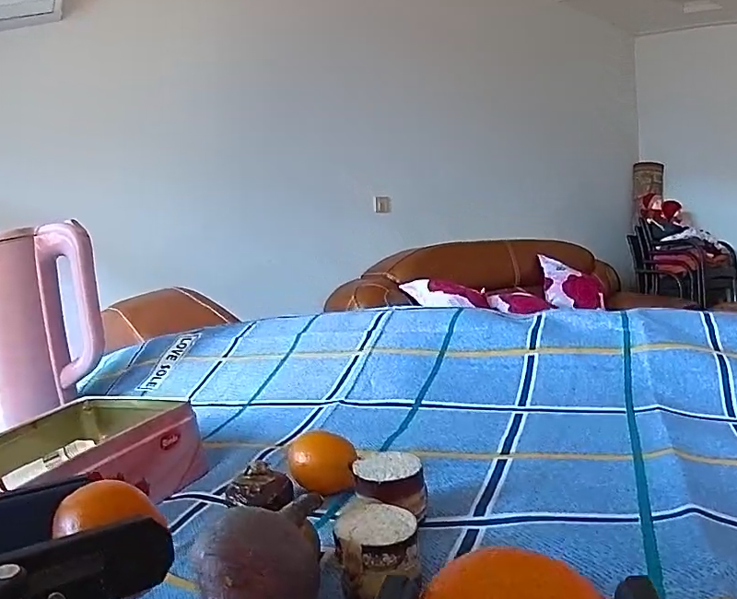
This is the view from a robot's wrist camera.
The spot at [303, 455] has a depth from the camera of 30 centimetres.
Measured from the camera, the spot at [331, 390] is 47 centimetres away.
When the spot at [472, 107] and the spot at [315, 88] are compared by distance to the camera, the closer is the spot at [315, 88].
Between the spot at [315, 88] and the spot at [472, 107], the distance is 105 centimetres.
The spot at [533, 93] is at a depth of 366 centimetres.
